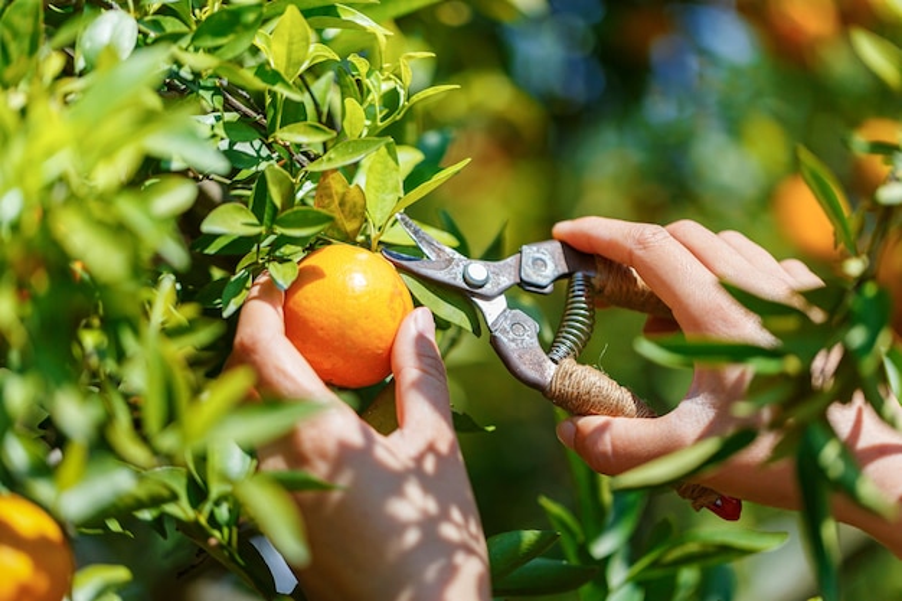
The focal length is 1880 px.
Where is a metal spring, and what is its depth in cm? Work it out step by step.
Position in the image: (575, 319)
Opposite edges: (558, 362), (587, 274)
Span in pixels = √((587 − 558)² + (362 − 274)²) = 93 px
Real span ≈ 4.0 cm
Depth = focal length × real span / span in pixels = 1880 × 4.0 / 93 = 80.9 cm
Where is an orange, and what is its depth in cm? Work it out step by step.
Position in the image: (346, 314)
Opposite edges: (342, 244), (352, 386)
Span in pixels = √((352 − 342)² + (386 − 244)²) = 142 px
Real span ≈ 5.6 cm
Depth = focal length × real span / span in pixels = 1880 × 5.6 / 142 = 74.1 cm
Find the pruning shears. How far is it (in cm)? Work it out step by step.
Position in the image: (569, 332)
Opposite edges: (399, 214), (739, 502)
Span in pixels = √((739 − 399)² + (502 − 214)²) = 446 px
Real span ≈ 19.1 cm
Depth = focal length × real span / span in pixels = 1880 × 19.1 / 446 = 80.5 cm
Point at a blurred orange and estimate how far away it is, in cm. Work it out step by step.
Position in the image: (804, 219)
Opposite edges: (781, 182), (829, 260)
Span in pixels = √((829 − 781)² + (260 − 182)²) = 92 px
Real span ≈ 6.2 cm
Depth = focal length × real span / span in pixels = 1880 × 6.2 / 92 = 126.7 cm
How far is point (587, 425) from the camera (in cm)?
78.1
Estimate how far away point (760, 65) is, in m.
1.42
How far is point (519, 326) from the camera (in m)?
0.81
